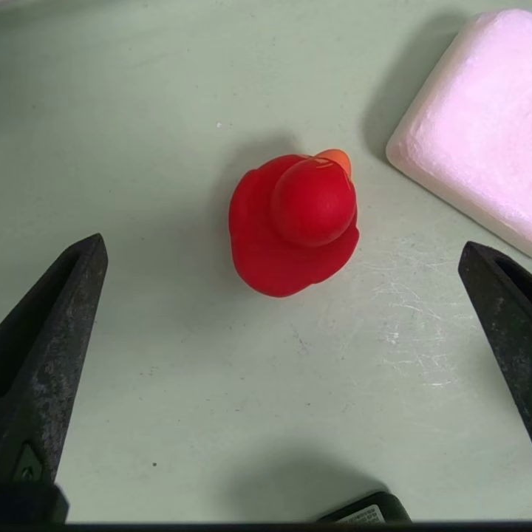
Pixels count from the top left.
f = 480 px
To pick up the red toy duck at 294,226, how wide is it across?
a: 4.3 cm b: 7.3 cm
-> a: 4.3 cm
